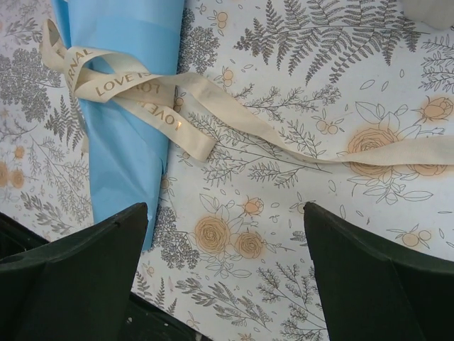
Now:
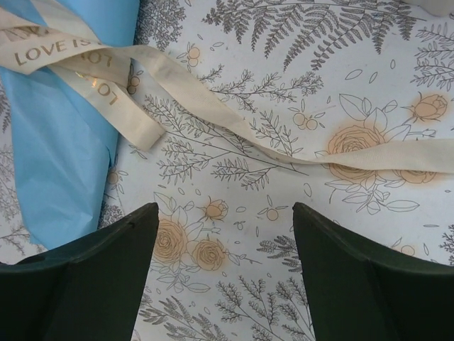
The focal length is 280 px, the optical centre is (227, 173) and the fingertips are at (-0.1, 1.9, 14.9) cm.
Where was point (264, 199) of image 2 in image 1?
[294, 195]
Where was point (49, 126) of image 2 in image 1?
[116, 144]
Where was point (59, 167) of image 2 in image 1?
[125, 177]
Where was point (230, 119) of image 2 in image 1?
[261, 129]
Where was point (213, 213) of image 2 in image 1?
[251, 209]
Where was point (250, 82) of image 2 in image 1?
[277, 96]
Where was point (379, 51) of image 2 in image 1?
[389, 63]
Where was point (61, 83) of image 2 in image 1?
[123, 109]
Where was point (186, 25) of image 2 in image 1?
[220, 52]
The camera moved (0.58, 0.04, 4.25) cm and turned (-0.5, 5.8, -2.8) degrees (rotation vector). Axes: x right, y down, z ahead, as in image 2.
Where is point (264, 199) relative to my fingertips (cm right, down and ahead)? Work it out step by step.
Match in image 1: (294, 195)
Lens distortion: small
With the camera's turn undone = (294, 195) rotated by (0.5, -5.8, 2.8) degrees = (264, 195)
Disparity in y = 195 - 199 = -4 px, too small to triangulate
Depth ≈ 22.2 cm
Right of the camera = (x - centre x) * depth / focal length = (264 - 227) * 22.2 / 280 = 2.9 cm
Down from the camera = (y - centre y) * depth / focal length = (199 - 173) * 22.2 / 280 = 2.1 cm
Offset = (right, down, depth) - fingertips = (2.9, 2.1, 22.2) - (-0.1, 1.9, 14.9) = (3.0, 0.2, 7.3) cm
Between the fingers? no
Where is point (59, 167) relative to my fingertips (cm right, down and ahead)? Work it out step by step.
Match in image 1: (125, 177)
Lens distortion: small
With the camera's turn undone = (125, 177) rotated by (0.5, -5.8, 2.8) degrees = (92, 169)
Disparity in x = 92 - 59 = 33 px
Pixels from centre = 92 - 227 = -135 px
Depth = (focal length * move right - pixels from centre * move ahead) / disparity = (280 * 0.58 - (-135) * 4.25) / 33 = (162.4 - (-573.75)) / 33 = 736.15 / 33 = 22.3 cm
Right of the camera ≈ -13.6 cm
Down from the camera ≈ -0.5 cm
Offset = (right, down, depth) - fingertips = (-13.6, -0.5, 22.3) - (-0.1, 1.9, 14.9) = (-13.5, -2.4, 7.4) cm
Between the fingers? no
